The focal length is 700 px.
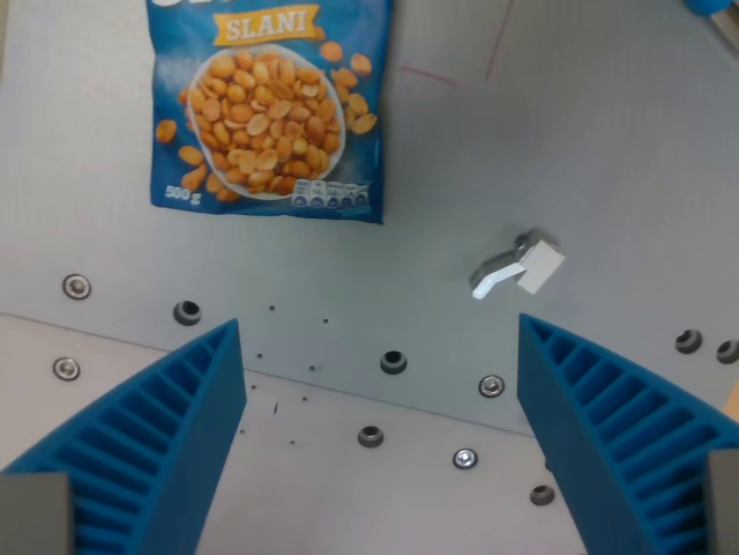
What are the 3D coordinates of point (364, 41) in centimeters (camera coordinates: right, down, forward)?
(-0.5, -12.5, 36.1)

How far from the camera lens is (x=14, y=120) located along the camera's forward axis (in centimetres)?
41.3

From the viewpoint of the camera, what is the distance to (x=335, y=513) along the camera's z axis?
0.52 m

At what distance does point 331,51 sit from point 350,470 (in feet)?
0.97

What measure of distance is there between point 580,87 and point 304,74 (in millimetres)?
162

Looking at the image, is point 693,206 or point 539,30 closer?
point 539,30

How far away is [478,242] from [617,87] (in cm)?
12.1

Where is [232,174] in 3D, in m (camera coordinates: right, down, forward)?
(-0.082, -0.064, 0.406)

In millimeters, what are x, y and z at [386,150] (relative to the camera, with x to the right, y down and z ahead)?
(8, -81, 422)

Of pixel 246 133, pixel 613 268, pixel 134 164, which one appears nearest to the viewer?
pixel 246 133

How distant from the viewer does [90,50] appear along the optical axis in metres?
0.40

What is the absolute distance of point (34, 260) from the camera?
1.468 ft

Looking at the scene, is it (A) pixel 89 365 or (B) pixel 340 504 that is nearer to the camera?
(A) pixel 89 365

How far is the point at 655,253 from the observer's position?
17.75 inches

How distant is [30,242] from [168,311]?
94 mm

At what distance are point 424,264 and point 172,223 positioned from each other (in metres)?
0.16

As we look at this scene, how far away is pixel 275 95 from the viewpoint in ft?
1.24

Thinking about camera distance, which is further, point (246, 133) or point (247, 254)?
point (247, 254)

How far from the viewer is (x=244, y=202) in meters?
0.41

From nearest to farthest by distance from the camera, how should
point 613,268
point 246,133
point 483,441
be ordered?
point 246,133
point 613,268
point 483,441

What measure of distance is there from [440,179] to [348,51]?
102 millimetres

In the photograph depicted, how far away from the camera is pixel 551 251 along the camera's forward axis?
42.3 cm

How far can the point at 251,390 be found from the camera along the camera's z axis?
0.48 meters
